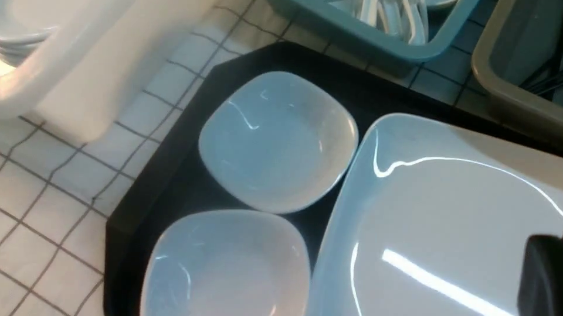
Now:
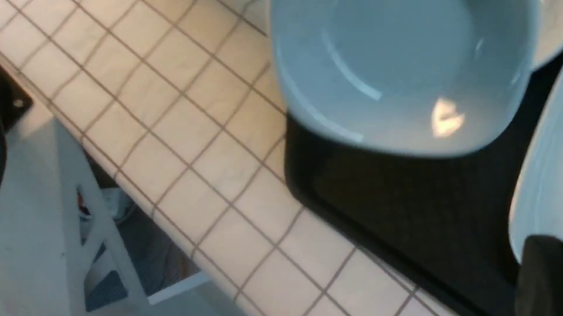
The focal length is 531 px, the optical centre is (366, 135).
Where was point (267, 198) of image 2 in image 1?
out of view
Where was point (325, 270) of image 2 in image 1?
out of view
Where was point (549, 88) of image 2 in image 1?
[333, 218]
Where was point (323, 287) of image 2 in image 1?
out of view
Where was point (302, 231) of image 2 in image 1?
out of view
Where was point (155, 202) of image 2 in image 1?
out of view
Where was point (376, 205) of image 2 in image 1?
out of view
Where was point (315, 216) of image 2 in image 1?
out of view
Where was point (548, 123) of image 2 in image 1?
[332, 247]
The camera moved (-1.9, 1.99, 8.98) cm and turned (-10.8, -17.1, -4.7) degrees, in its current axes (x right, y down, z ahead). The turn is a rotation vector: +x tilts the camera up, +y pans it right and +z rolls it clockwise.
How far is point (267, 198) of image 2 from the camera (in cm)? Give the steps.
Same point in image 1: out of view, so can't triangulate
Estimated depth ≈ 39.3 cm
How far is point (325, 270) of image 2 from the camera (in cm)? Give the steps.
Same point in image 1: out of view, so can't triangulate
Estimated depth ≈ 37.0 cm
